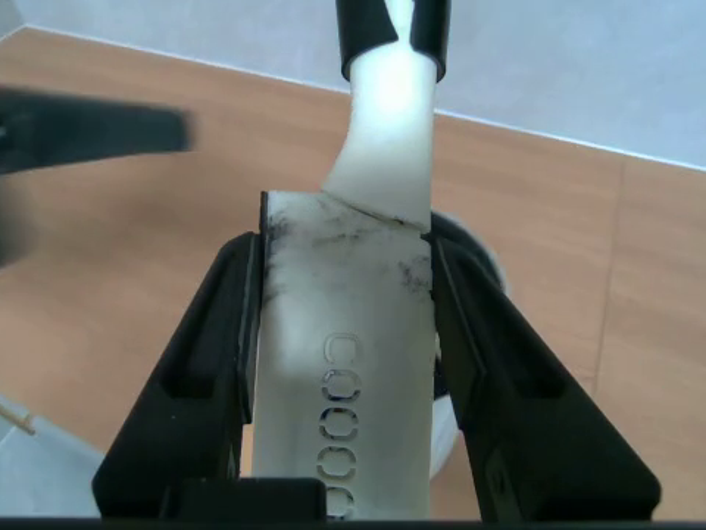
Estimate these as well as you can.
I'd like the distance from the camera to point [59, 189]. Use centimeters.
65.8 cm

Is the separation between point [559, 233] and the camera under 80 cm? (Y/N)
Y

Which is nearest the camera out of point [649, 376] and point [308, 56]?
point [649, 376]

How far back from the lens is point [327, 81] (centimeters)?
72.6 cm

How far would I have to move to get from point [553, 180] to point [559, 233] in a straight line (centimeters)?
8.4 cm

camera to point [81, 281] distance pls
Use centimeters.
54.1 cm

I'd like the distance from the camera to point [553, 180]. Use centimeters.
63.6 cm

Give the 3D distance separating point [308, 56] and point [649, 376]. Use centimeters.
58.7 cm

